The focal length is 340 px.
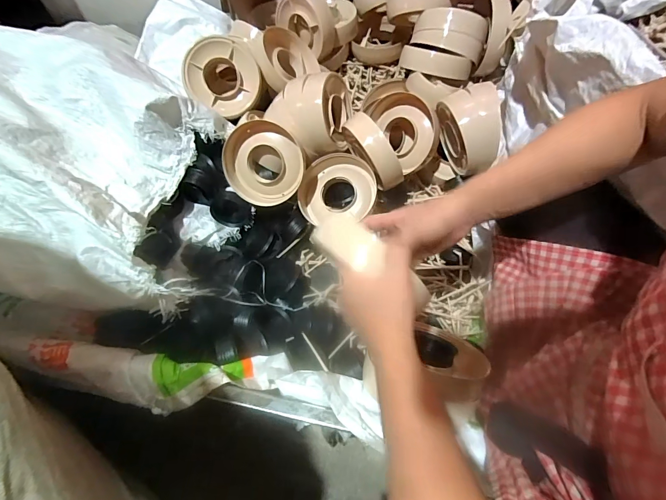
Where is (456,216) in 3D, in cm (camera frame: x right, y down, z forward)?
(13.2, -3.6, 36.9)

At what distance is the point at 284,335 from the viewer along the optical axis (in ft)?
2.03

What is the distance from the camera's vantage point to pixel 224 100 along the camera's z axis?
71.0 centimetres

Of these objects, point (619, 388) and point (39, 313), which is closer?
point (619, 388)

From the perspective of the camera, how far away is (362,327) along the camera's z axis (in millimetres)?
304

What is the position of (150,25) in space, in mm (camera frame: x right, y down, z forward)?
(-443, -547, 839)

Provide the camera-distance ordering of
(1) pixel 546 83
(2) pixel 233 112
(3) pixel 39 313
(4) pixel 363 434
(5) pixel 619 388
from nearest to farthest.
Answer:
(5) pixel 619 388, (4) pixel 363 434, (1) pixel 546 83, (3) pixel 39 313, (2) pixel 233 112

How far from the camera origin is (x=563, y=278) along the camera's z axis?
44.9 cm

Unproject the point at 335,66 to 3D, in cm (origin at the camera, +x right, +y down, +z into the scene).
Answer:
(0.7, -45.8, 86.2)

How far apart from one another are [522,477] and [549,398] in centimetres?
8.0

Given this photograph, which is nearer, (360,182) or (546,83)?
(546,83)

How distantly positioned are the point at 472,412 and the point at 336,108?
57.8cm

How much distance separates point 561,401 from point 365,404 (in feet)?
0.73

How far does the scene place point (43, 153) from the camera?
0.57 m

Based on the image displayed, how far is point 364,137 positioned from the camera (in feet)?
2.06

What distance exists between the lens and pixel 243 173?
2.261ft

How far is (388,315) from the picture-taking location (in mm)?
300

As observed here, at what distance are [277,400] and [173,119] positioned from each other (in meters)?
0.53

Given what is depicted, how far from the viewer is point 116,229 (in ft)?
1.59

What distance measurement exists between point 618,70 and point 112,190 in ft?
2.46

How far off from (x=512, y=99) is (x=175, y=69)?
2.511 ft

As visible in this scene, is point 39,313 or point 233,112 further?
point 233,112

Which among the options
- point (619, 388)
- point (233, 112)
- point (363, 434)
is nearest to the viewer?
point (619, 388)
